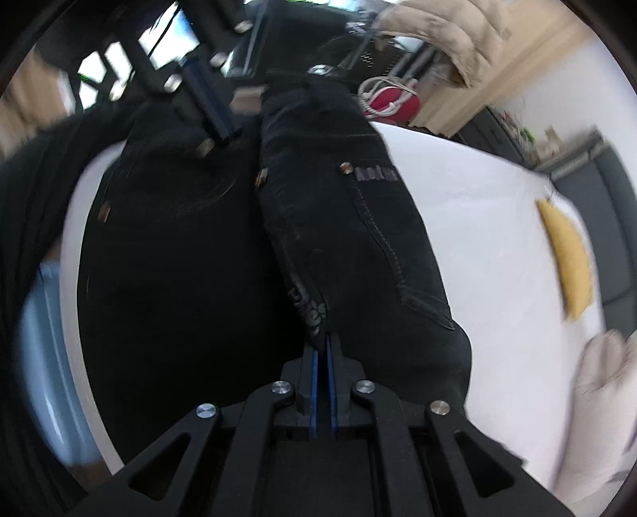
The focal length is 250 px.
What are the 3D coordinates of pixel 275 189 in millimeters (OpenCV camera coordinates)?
(-29, -60, 161)

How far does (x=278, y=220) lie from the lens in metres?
0.154

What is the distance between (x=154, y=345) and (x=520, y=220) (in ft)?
2.206

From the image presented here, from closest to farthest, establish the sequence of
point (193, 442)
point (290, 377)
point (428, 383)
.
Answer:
point (193, 442) → point (290, 377) → point (428, 383)

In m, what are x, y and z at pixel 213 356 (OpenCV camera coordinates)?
(-0.066, 0.050, 0.140)

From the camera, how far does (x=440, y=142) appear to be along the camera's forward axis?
33.8 cm

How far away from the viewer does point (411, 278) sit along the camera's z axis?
0.161 metres

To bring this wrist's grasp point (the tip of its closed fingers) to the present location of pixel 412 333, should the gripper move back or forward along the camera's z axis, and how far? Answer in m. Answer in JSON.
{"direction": "forward", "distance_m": 0.024}

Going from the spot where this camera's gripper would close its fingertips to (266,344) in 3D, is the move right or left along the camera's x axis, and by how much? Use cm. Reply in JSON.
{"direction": "left", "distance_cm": 3.5}

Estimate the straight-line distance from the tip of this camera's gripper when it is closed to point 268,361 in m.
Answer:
0.042

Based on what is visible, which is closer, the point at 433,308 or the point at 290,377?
the point at 290,377

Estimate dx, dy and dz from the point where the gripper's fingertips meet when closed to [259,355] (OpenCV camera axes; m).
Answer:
(-0.038, 0.014, 0.020)

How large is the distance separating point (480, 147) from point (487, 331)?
1580mm

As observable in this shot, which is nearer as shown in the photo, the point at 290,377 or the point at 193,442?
the point at 193,442

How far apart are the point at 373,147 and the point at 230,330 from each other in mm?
182

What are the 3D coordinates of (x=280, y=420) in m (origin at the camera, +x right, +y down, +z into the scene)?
(-0.012, 0.046, 0.068)

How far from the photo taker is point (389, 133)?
0.280 m

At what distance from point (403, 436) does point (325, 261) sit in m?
0.106

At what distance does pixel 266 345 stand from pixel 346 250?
0.079m

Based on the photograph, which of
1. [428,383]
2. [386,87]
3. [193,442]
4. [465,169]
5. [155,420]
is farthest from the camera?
[386,87]

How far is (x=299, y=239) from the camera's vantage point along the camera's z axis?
0.147 m

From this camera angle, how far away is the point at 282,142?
17.4cm

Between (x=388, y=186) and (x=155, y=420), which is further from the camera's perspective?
(x=388, y=186)

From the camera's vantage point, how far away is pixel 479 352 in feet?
0.767

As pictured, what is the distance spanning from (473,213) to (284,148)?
0.969 ft

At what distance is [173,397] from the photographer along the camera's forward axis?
121 mm

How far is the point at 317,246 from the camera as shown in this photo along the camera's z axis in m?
0.147
